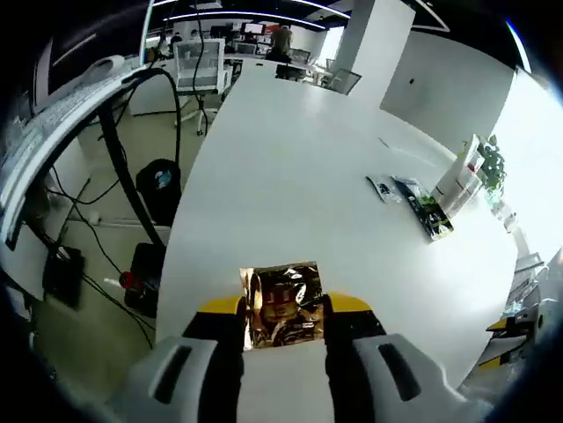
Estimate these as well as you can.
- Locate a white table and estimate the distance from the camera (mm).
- (291,176), 251 millimeters
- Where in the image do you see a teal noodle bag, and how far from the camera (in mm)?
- teal noodle bag not visible
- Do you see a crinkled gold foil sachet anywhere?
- yes
